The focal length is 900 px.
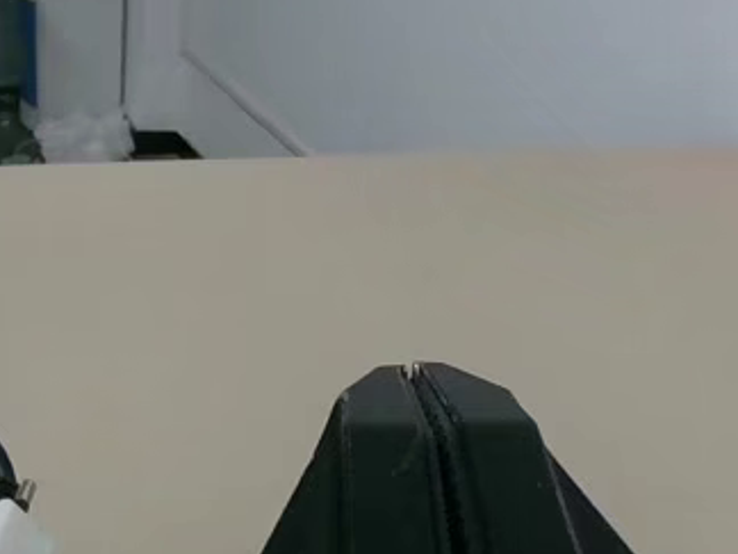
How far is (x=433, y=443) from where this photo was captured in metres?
0.075

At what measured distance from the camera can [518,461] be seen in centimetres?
7.3

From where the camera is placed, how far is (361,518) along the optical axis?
6.6 cm

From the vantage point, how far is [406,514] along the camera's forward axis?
0.068m

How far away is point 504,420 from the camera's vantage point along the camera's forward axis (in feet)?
0.253
